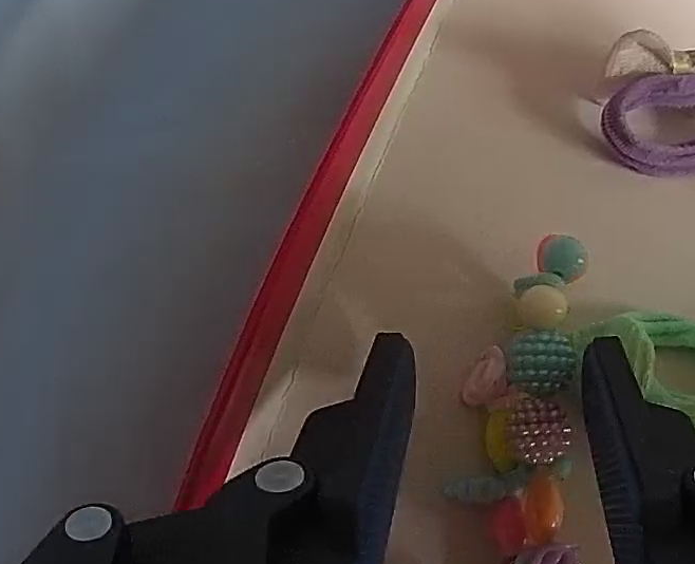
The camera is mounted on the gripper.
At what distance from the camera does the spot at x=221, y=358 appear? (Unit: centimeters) Its depth is about 15.2 centimeters.
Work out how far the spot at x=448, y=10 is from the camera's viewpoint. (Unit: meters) It's roughly 0.176 meters from the lens.
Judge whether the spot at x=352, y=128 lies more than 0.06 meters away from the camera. Yes.
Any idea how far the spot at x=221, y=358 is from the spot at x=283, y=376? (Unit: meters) About 0.026 meters, straight-line.
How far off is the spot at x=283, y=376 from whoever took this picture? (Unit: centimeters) The depth is 13.1 centimeters.
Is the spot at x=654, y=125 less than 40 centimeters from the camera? Yes.
